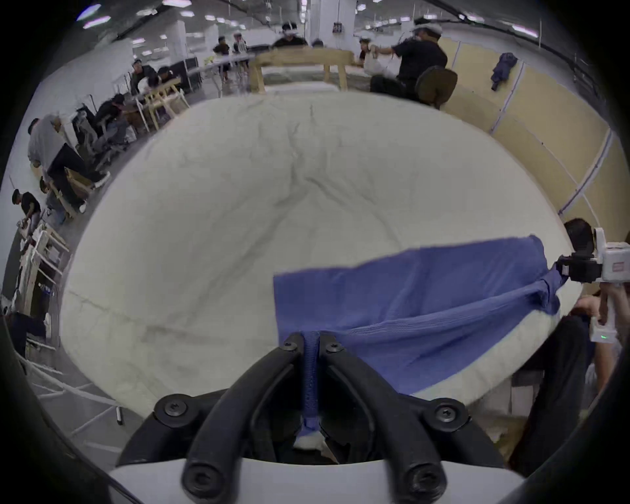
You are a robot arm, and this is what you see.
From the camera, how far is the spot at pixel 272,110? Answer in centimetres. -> 48.5 centimetres
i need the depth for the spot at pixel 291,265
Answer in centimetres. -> 22.2 centimetres
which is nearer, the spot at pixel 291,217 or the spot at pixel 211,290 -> the spot at pixel 211,290
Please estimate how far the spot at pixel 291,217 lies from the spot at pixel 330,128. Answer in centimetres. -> 31.8 centimetres
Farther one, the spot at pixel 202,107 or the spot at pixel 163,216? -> the spot at pixel 202,107
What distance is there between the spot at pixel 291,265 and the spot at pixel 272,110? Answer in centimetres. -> 56.1 centimetres
